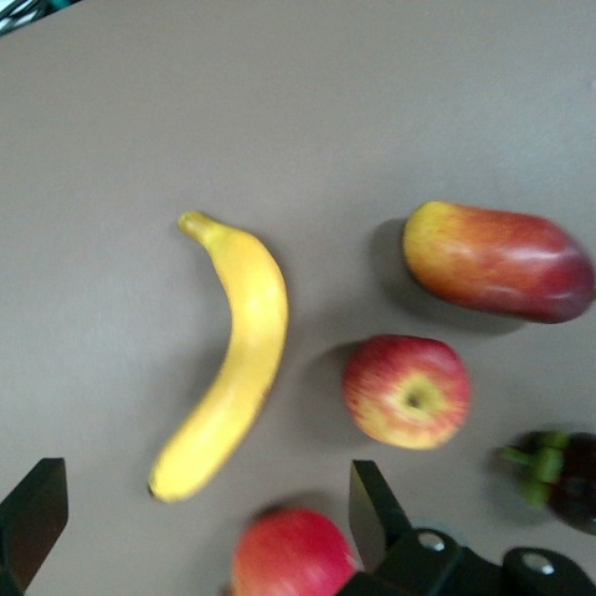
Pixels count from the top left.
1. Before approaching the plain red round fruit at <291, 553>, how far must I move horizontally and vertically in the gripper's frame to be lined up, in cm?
right by 4.1 centimetres; down by 9.5 centimetres
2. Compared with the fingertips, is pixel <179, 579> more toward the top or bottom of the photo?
bottom
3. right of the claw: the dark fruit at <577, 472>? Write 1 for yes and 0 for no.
1
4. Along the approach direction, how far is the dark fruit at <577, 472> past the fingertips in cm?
around 12.6 centimetres
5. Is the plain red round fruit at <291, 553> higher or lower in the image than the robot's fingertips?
lower
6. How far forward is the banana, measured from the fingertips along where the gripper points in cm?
around 13.6 centimetres
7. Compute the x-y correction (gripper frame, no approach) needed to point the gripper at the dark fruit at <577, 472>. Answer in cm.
right by 21.9 centimetres; down by 5.3 centimetres
